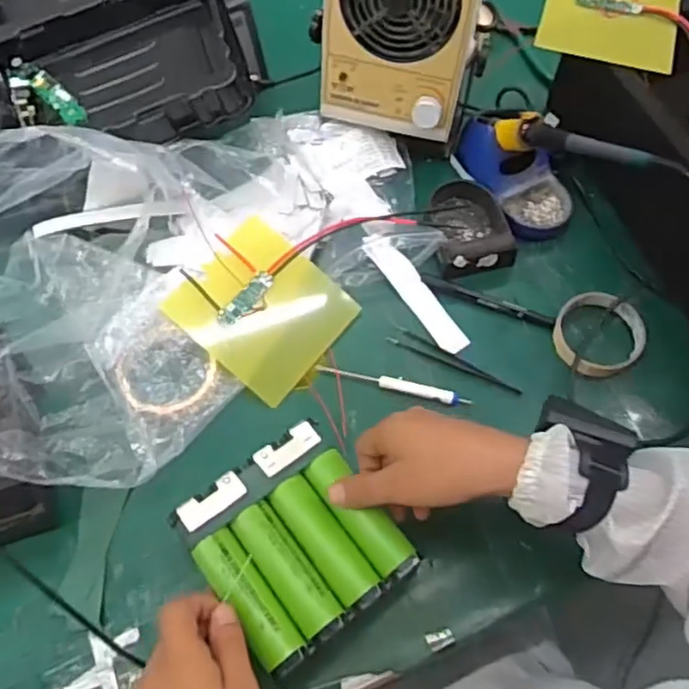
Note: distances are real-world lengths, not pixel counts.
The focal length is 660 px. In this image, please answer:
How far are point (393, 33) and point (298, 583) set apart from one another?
1.609ft

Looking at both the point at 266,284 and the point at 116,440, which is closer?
the point at 116,440

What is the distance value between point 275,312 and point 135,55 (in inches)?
12.15

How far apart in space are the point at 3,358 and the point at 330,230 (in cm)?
32.6

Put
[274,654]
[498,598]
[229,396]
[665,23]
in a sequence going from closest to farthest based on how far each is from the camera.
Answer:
[274,654]
[498,598]
[229,396]
[665,23]

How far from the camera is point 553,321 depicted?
0.633 m

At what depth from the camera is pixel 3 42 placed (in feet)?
2.181

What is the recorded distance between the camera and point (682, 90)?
653 mm

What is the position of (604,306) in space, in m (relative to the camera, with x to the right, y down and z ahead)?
(0.253, -0.037, 0.644)

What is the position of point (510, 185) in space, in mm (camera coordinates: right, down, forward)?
(174, -167, 695)

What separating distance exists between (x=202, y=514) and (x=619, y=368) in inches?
15.45

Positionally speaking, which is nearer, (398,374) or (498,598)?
(498,598)

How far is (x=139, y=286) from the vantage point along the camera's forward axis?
0.628 meters

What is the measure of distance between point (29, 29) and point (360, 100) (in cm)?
34.3

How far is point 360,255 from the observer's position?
0.656 m

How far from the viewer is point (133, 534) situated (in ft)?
1.805

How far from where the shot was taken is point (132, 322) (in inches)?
23.02

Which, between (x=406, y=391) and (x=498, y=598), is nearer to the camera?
(x=498, y=598)

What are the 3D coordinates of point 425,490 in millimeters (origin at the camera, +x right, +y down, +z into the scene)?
(57, 102, 465)

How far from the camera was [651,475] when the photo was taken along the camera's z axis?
44.9cm

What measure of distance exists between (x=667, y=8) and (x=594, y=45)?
0.087 m

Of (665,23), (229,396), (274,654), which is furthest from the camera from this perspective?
(665,23)

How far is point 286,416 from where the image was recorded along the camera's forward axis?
1.973 ft
